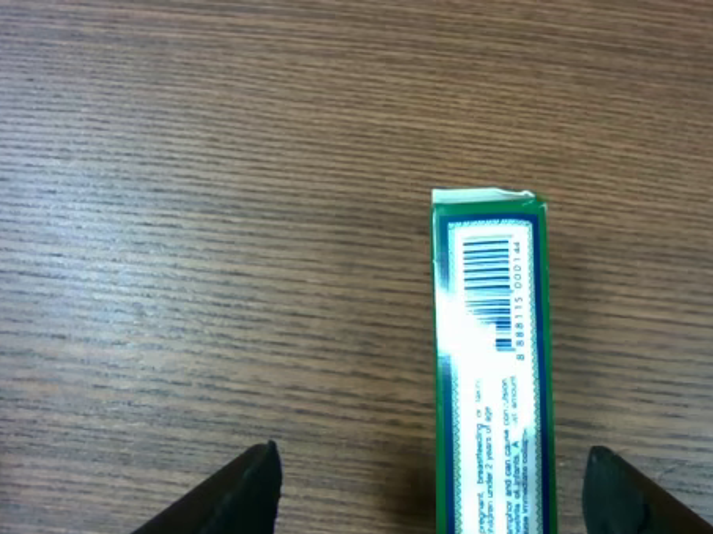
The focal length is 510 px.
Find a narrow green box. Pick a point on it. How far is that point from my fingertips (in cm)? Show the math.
Where the fingertips would meet: at (429, 469), depth ≈ 9.5 cm
Narrow green box: at (496, 522), depth ≈ 9.2 cm
Forward = object depth - fingertip depth = 9.2 - 9.5 = -0.3 cm
Right of the fingertips ≈ 1.2 cm
Down from the fingertips ≈ 0.9 cm
Straight-line distance = √(forward² + right² + down²) = √((-0.3)² + 1.2² + 0.9²) = 1.5 cm
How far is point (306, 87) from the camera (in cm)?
14.7
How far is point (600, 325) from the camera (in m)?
0.138
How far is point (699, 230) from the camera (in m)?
0.143
